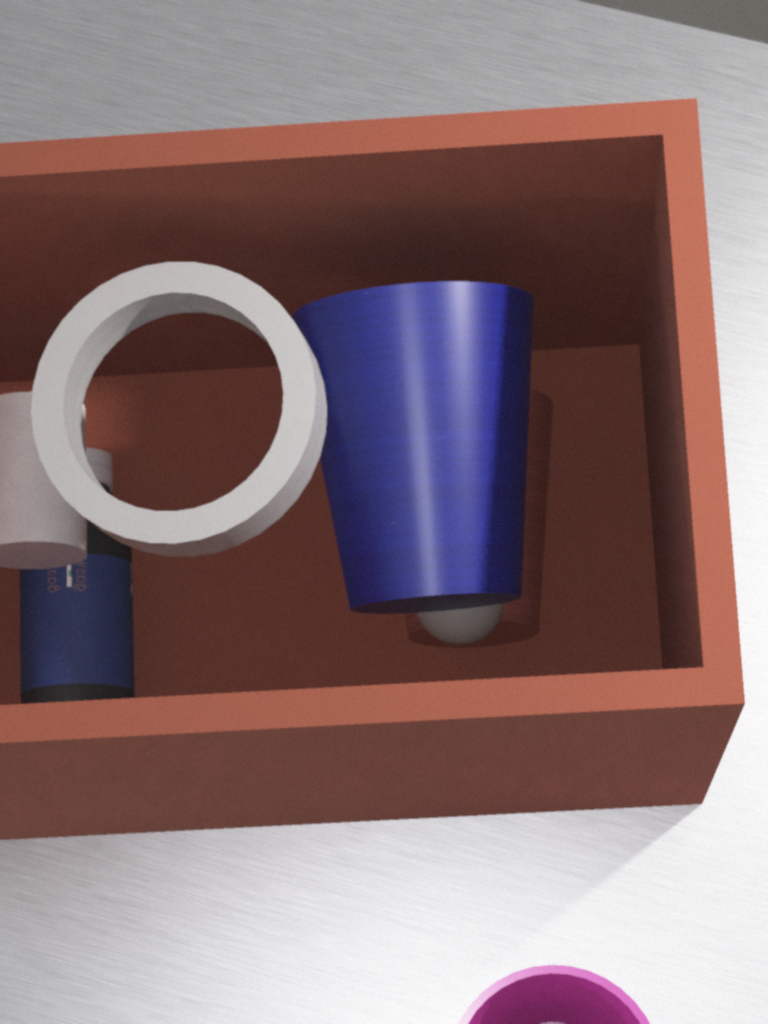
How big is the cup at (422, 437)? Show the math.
Real size: about 11.8 cm
Edges: (411, 283), (436, 610)
Apparent size = sqrt((436 - 411)^2 + (610 - 283)^2) = 328 px
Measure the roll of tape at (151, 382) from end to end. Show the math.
Real size: about 10.1 cm
Edges: (72, 309), (288, 508)
Apparent size = sqrt((288 - 72)^2 + (508 - 309)^2) = 294 px
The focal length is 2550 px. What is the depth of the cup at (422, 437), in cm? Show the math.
Depth = focal length * real size / apparent size = 2550 * 11.8 / 328 = 91.7 cm
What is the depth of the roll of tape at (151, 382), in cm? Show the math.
Depth = focal length * real size / apparent size = 2550 * 10.1 / 294 = 87.6 cm
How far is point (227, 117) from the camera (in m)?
1.077
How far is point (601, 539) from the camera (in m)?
1.019
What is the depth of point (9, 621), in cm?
102.5
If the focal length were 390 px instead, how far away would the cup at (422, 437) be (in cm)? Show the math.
Depth = focal length * real size / apparent size = 390 * 11.8 / 328 = 14.0 cm
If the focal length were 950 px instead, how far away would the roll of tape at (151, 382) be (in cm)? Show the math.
Depth = focal length * real size / apparent size = 950 * 10.1 / 294 = 32.6 cm
